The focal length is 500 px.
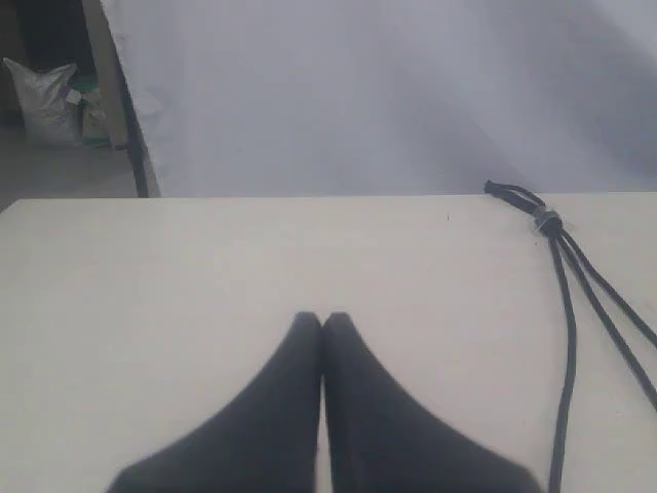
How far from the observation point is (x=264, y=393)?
7.9 cm

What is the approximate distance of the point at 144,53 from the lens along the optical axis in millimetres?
707

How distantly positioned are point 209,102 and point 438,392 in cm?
52.9

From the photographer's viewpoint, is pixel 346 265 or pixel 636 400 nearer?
pixel 636 400

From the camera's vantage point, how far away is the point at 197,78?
72.2cm

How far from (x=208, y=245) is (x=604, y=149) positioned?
2.044ft

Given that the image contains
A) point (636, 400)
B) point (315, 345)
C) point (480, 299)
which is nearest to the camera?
point (315, 345)

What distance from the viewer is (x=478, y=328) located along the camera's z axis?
1.496 ft

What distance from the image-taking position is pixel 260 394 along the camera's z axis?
7.9 centimetres

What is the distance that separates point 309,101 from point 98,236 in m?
0.341

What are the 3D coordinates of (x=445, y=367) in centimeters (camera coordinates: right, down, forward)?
(9.6, 11.6, 41.0)

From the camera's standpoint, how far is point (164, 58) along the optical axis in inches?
27.93

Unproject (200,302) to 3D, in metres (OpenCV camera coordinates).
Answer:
(-0.123, 0.076, 0.493)

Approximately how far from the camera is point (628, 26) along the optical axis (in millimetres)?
728

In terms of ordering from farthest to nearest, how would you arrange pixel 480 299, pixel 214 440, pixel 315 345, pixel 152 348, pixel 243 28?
pixel 243 28, pixel 480 299, pixel 152 348, pixel 315 345, pixel 214 440

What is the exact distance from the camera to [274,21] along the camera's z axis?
2.285ft

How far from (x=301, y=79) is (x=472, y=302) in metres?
0.409

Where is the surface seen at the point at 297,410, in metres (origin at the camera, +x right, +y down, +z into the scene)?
(-0.004, 0.027, 0.074)

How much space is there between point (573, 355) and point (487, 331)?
70 millimetres

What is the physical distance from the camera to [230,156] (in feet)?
2.515

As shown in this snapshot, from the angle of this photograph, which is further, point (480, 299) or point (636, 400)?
point (480, 299)

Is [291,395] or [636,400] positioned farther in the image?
[636,400]

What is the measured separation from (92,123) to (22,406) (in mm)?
2439
